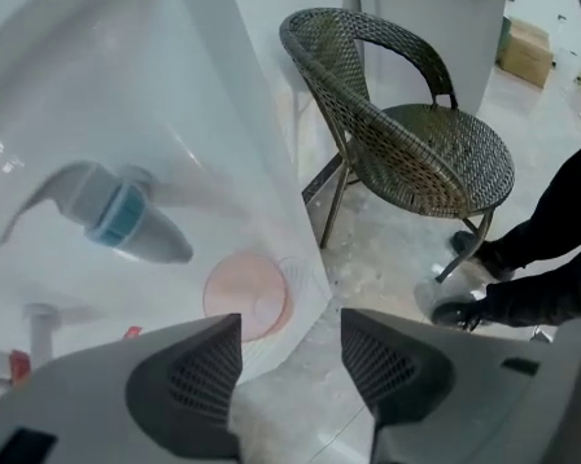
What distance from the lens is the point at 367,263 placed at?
2.234 feet

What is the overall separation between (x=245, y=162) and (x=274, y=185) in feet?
0.106

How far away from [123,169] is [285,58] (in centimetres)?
52.4

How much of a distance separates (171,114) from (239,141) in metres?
0.039

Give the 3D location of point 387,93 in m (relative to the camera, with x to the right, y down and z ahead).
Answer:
(0.397, -0.560, 0.638)

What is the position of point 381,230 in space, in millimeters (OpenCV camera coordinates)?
(357, -4, 723)

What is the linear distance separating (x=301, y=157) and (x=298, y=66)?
46.3 cm

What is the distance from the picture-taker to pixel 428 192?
0.803ft

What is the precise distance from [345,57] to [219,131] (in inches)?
19.32

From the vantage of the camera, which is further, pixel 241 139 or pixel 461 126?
pixel 461 126

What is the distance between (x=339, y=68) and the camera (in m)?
0.361

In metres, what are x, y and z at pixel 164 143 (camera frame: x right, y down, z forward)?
(-0.066, -0.045, 0.085)

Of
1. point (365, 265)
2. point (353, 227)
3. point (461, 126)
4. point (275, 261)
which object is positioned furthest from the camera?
point (353, 227)

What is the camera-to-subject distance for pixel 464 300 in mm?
527

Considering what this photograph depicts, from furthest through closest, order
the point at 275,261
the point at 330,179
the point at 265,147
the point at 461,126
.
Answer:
the point at 330,179 → the point at 461,126 → the point at 275,261 → the point at 265,147

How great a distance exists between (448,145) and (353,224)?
450 mm

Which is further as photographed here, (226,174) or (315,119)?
(315,119)

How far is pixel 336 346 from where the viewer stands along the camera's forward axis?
23.04 inches

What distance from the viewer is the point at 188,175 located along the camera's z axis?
0.352ft

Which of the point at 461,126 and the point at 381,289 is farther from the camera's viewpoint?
the point at 381,289

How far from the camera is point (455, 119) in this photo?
1.297 feet

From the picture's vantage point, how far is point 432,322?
0.530 m

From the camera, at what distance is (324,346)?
593mm
